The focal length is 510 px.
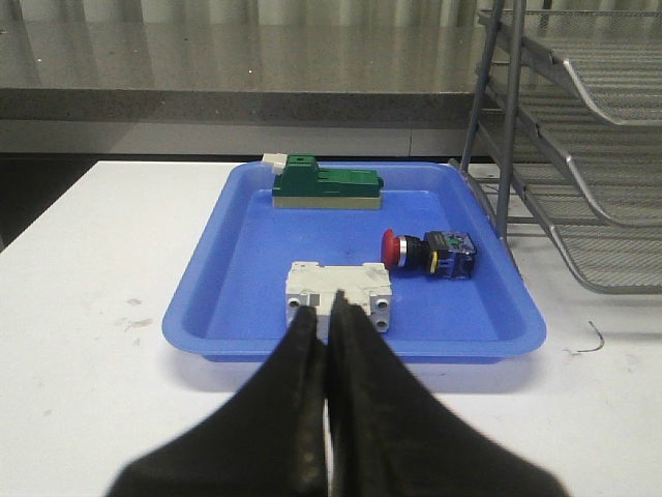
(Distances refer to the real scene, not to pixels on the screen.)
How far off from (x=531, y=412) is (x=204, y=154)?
0.51m

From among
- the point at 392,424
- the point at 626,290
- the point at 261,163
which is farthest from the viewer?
the point at 261,163

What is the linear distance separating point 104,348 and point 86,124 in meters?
0.40

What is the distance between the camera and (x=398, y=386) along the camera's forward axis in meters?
0.08

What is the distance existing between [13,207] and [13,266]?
0.32 metres

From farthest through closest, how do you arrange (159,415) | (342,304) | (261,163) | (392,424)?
(261,163) → (159,415) → (342,304) → (392,424)

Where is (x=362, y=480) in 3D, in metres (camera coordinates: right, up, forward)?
(0.004, -0.035, 0.070)

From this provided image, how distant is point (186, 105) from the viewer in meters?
0.64

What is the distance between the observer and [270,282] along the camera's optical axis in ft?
1.41

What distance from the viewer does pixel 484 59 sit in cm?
51.8

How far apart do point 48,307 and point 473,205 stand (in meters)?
0.39

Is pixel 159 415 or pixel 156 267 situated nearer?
pixel 159 415

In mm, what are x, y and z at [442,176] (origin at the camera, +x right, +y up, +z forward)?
(126, 56, 577)

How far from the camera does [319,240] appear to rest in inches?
19.41

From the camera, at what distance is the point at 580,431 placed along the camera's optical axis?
0.997 feet

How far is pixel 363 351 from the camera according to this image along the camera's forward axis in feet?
0.31

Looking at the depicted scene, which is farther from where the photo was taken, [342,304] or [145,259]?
[145,259]

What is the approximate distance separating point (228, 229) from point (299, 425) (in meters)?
0.42

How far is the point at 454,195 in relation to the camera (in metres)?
0.53

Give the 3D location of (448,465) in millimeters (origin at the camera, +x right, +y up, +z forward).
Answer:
(14, -28, 60)

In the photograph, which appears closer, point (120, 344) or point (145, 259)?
point (120, 344)

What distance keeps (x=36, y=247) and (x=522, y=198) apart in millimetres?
444

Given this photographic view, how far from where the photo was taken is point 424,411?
7.5 centimetres
